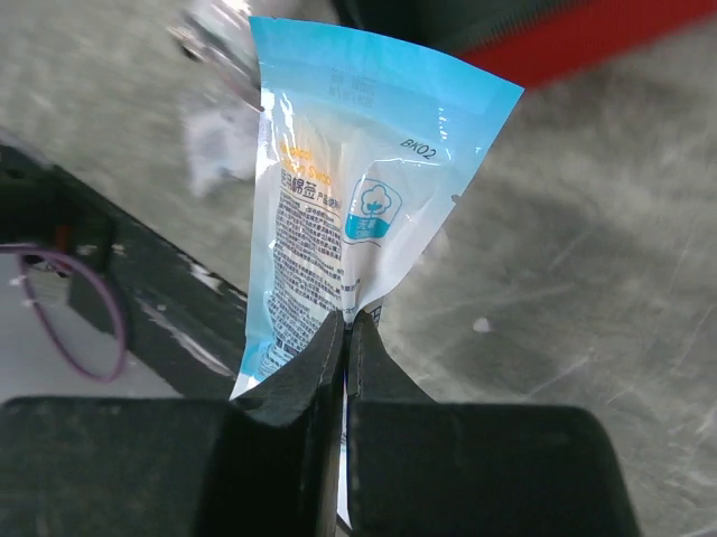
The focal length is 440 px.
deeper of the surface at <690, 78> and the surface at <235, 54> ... The surface at <235, 54>.
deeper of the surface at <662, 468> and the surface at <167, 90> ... The surface at <167, 90>.
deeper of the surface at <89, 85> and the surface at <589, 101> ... The surface at <89, 85>.
